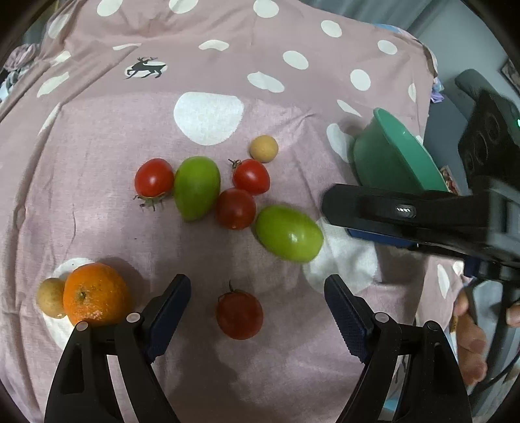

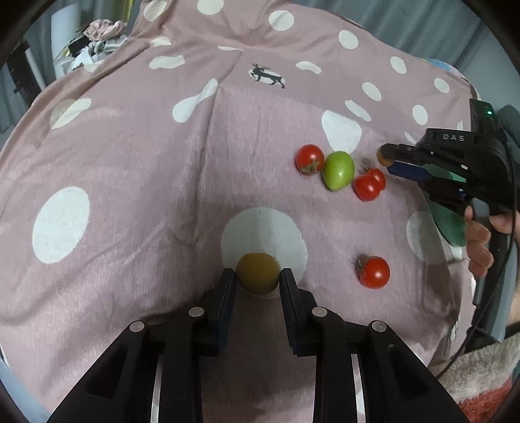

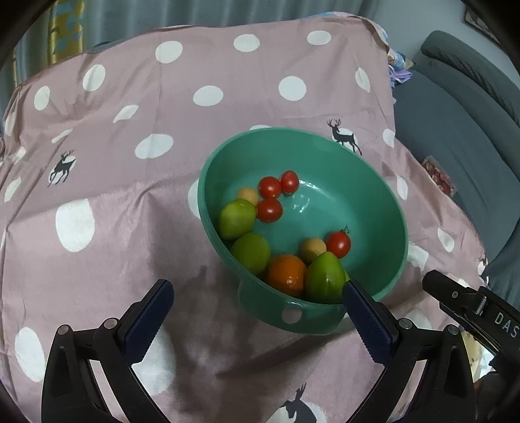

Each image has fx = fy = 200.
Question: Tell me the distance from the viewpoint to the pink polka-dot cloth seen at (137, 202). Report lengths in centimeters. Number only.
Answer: 18.7

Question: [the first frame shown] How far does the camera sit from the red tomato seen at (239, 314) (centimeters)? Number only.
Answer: 10.1

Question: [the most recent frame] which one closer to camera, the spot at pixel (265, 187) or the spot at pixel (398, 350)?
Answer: spot at pixel (398, 350)

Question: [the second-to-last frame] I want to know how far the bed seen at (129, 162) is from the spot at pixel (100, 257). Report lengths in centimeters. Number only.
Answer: 8.6

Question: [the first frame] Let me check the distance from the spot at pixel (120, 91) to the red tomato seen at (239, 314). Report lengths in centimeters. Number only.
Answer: 26.7

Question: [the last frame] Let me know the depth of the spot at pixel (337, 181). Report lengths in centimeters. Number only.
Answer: 24.7

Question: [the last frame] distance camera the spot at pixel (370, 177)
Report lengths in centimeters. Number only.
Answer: 21.1

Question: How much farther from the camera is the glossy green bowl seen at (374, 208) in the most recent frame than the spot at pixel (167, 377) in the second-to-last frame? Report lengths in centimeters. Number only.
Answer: 17.2

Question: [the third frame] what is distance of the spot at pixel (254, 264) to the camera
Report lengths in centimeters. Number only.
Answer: 16.7

